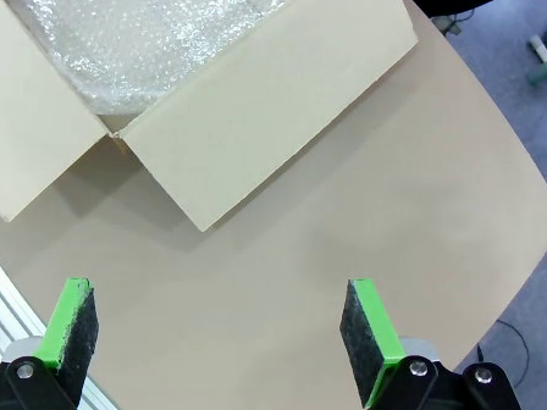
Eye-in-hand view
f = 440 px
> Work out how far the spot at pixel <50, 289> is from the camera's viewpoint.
That's 16.8 inches.
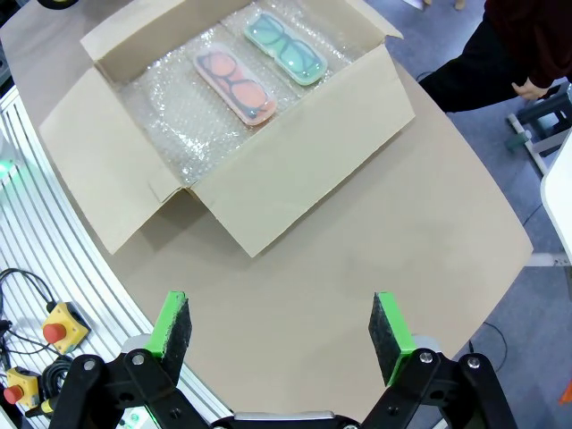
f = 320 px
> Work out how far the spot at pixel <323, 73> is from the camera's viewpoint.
That's 18.5 inches.
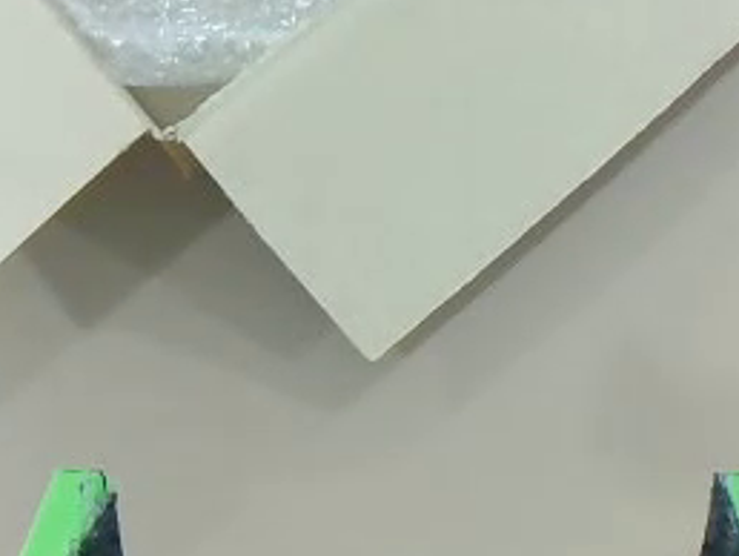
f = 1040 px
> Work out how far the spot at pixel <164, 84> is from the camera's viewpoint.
That's 17.5 inches.
